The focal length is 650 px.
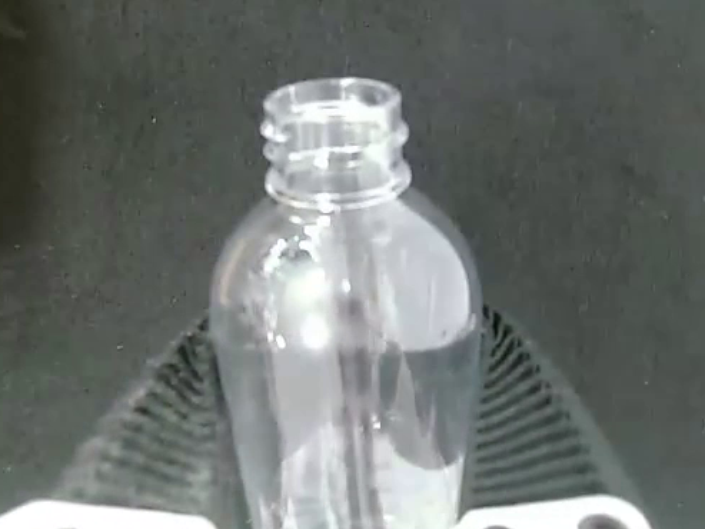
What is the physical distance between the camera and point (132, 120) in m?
0.223

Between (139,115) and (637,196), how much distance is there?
7.36 inches

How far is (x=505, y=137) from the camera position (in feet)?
0.793

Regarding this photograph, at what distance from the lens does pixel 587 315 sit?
0.247 metres

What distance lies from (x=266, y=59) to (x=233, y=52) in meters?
0.012

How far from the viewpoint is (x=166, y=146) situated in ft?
0.738

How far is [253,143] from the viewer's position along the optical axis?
22.9cm

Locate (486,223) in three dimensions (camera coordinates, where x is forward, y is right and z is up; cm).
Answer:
(24.1, 5.0, 1.5)

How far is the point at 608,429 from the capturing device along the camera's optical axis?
24.8 cm

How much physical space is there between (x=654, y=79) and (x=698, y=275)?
7.9cm

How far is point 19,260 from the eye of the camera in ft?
0.718

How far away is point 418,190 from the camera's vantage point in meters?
0.237

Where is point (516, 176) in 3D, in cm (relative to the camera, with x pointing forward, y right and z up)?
(24.2, 6.2, 3.3)

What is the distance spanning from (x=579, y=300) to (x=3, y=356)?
20.2 centimetres
